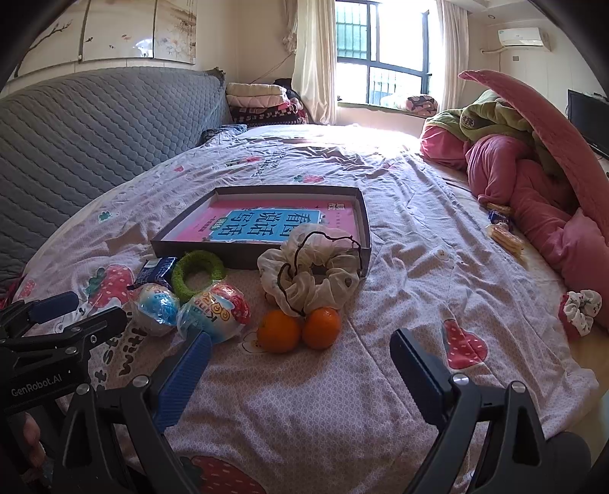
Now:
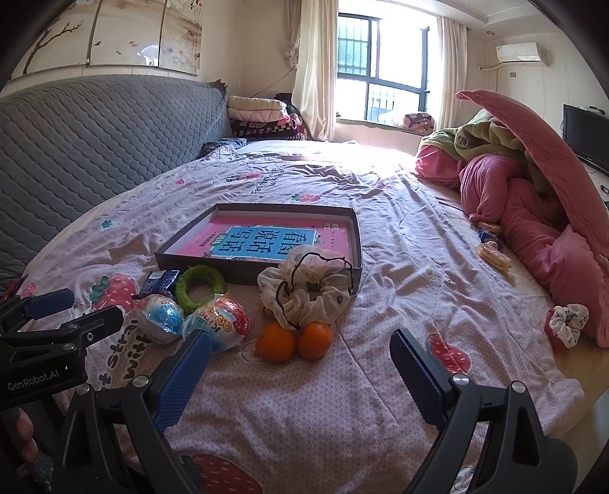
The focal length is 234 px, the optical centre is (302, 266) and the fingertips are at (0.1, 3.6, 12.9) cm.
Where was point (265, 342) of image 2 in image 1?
[266, 331]
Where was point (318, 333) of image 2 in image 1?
[325, 320]
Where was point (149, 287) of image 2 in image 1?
[144, 276]
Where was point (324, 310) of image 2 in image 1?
[331, 294]
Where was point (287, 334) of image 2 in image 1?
[291, 322]
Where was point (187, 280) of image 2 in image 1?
[184, 267]
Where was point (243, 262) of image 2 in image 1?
[243, 246]
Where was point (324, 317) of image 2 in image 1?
[331, 302]
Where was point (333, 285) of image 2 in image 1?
[340, 266]
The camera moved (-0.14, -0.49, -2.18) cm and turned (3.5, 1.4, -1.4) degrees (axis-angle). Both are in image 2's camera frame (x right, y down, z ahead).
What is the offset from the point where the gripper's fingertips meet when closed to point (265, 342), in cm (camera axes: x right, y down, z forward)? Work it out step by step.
Match in image 1: (266, 331)
Lens distortion: small
Without the rotation = (266, 331) rotated by (-3.5, -1.4, 1.4) degrees = (258, 346)
Parallax in x = 258 − 265 = -7 px, too small to triangulate
Depth ≈ 21.0 cm
Right of the camera ≈ -3.5 cm
Down from the camera ≈ 7.2 cm
Offset = (right, down, depth) − fingertips = (-3.5, 7.2, 21.0) − (0.1, 3.6, 12.9) = (-3.6, 3.6, 8.1) cm
Between the fingers? no
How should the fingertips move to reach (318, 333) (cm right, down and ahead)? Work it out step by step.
Match in image 1: (325, 320)
Lens distortion: small
Without the rotation = (325, 320) rotated by (-3.5, -1.4, 1.4) degrees = (318, 336)
Parallax in y = 336 − 333 = 3 px, too small to triangulate
Depth ≈ 21.0 cm
Right of the camera ≈ 1.5 cm
Down from the camera ≈ 6.3 cm
Offset = (right, down, depth) − fingertips = (1.5, 6.3, 21.0) − (0.1, 3.6, 12.9) = (1.4, 2.7, 8.1) cm
Between the fingers? no
